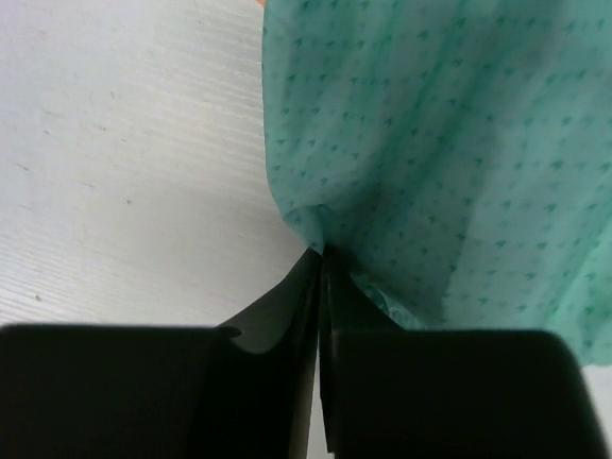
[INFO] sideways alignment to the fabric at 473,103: 45 mm to the right
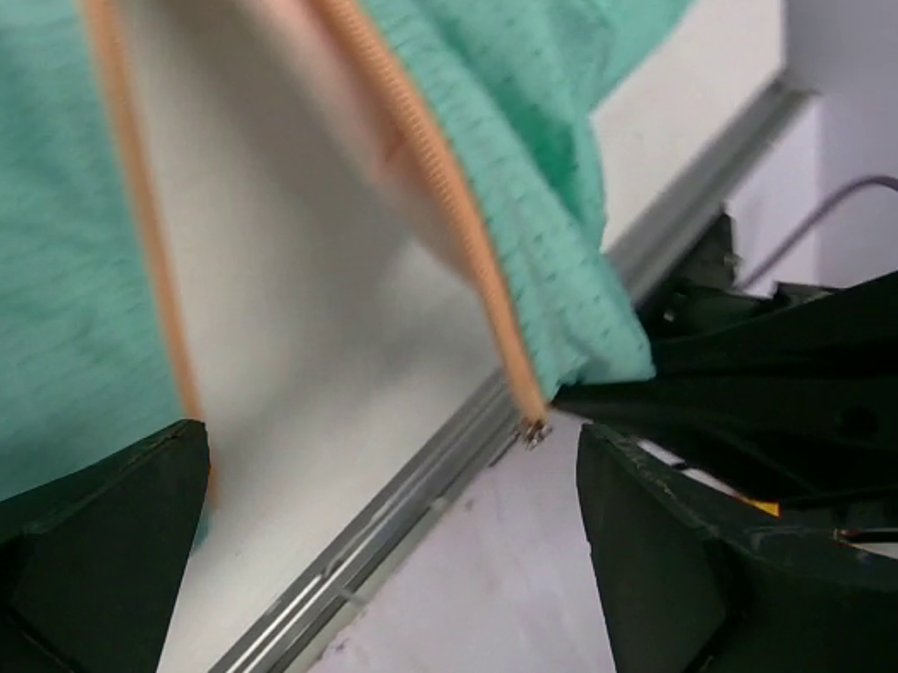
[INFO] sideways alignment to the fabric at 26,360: 108 mm to the left
